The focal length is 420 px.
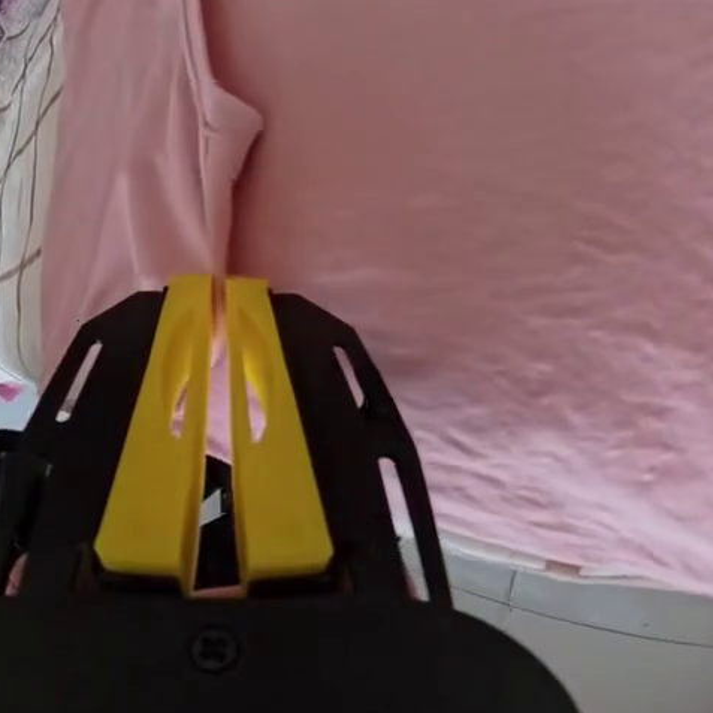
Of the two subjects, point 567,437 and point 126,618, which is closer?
point 126,618

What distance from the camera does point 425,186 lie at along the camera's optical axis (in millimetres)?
124

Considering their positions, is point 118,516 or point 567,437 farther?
point 567,437

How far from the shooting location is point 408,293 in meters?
0.132

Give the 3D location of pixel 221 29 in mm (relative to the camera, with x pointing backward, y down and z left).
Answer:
(-151, -152, 51)

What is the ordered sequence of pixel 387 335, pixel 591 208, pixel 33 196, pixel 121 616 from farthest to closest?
pixel 33 196
pixel 387 335
pixel 591 208
pixel 121 616

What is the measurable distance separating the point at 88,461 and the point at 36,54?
680mm

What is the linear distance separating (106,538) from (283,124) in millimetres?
149

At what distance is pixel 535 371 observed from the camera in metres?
0.117

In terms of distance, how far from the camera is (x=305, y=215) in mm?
145

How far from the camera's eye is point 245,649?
0.148ft

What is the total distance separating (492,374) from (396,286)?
40 millimetres

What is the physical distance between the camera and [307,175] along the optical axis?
0.468ft

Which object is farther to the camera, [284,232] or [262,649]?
[284,232]

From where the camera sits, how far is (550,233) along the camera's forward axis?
10.7cm

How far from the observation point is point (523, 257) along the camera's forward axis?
0.112 metres

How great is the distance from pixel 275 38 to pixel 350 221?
87mm

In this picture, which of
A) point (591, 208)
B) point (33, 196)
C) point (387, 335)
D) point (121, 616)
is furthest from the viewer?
point (33, 196)

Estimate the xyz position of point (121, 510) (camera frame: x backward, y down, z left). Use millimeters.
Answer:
(-58, 26, 37)

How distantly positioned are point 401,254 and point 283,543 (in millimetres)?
95

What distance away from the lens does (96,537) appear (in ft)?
0.176

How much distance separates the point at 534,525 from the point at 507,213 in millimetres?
97

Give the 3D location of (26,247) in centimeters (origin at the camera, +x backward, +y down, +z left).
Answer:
(-36.6, -12.7, 37.1)
